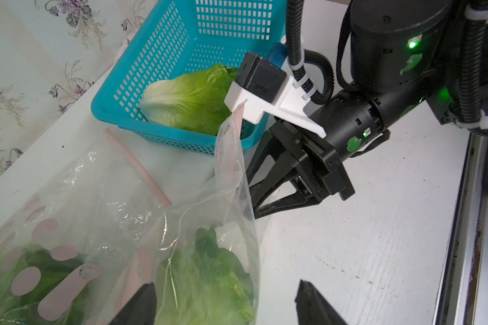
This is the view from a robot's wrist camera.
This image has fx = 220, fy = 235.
Q: Could you tell me how far to the left or right the spotted bag at (68, 185) is from the fingers in inches? Number only. Count right as positive.
A: -11.2
Q: What is the depth value of the spotted bag at (68, 185) in inches? Number only.
A: 15.7
